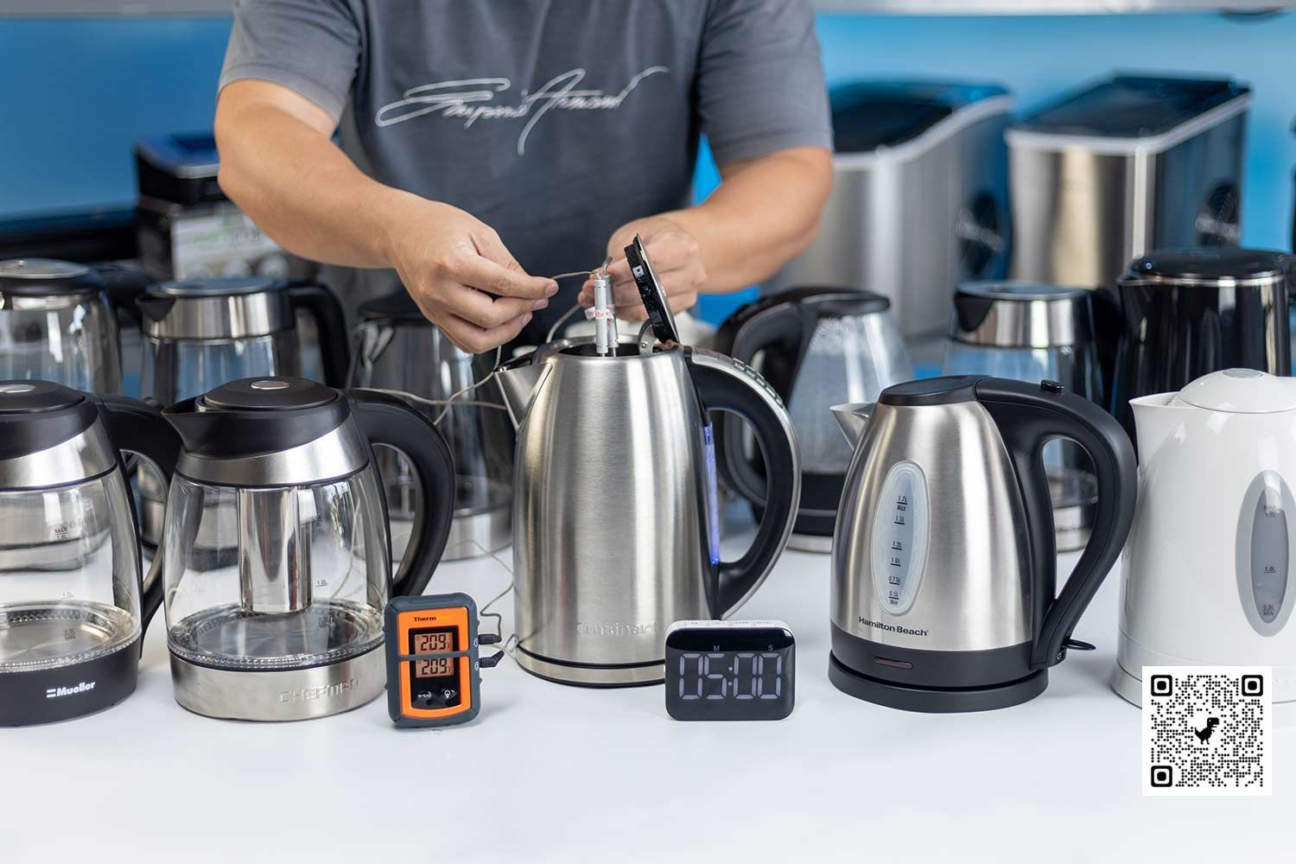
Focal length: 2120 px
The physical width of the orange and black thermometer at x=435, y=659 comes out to 0.07 meters.
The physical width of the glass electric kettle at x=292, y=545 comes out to 0.23 meters.
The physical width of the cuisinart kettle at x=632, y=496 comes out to 0.20 meters.
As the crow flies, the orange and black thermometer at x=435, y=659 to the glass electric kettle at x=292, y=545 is 0.13 meters.
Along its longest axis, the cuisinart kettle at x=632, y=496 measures 0.30 meters.
